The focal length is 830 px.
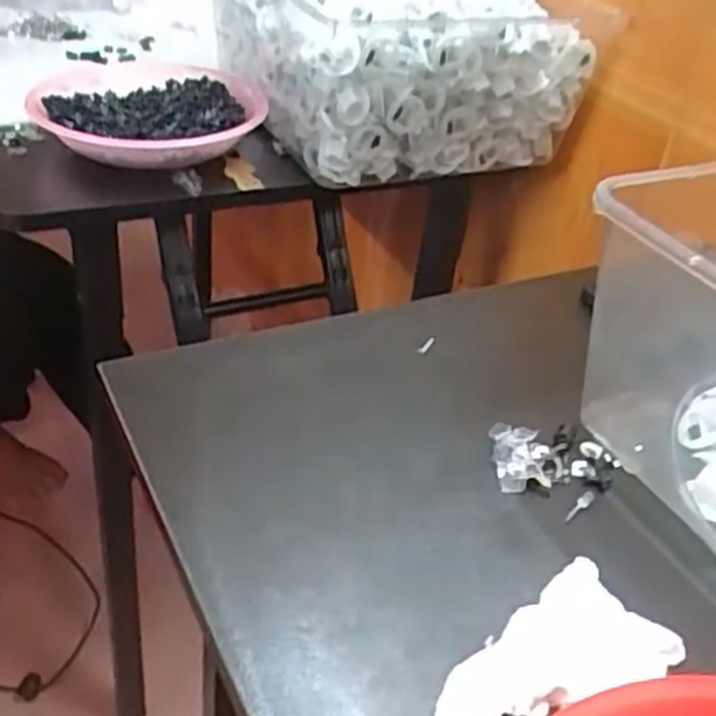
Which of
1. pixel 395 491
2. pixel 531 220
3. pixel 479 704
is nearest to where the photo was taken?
pixel 479 704

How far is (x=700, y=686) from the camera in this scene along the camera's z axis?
1.046ft

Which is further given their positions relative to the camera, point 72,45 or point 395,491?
point 72,45

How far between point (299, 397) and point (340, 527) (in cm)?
11.1

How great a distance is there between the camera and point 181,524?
389mm

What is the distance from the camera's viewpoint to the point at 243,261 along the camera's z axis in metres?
1.336

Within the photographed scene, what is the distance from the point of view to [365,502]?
41.0 centimetres

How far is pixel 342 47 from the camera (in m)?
0.581

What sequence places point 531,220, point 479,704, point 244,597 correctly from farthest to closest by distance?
point 531,220 → point 244,597 → point 479,704

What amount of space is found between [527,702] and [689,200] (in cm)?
40.7

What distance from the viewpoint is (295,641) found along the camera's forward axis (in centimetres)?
33.9

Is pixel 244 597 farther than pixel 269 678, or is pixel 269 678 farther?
pixel 244 597

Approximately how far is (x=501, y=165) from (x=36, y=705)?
0.876 meters

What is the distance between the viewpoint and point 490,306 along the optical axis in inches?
21.64

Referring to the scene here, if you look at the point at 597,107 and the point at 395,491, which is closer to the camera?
the point at 395,491

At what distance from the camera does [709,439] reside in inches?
17.72

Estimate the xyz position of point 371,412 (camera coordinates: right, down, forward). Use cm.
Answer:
(0.8, 3.1, 47.4)

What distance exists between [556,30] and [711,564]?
465 millimetres

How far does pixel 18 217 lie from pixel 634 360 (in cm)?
43.6

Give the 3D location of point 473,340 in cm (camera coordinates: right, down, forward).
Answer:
(7.4, -1.1, 52.9)

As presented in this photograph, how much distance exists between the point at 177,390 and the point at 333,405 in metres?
0.090

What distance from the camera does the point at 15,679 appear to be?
112.0 cm

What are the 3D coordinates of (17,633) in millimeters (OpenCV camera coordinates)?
(-462, 373, 1144)
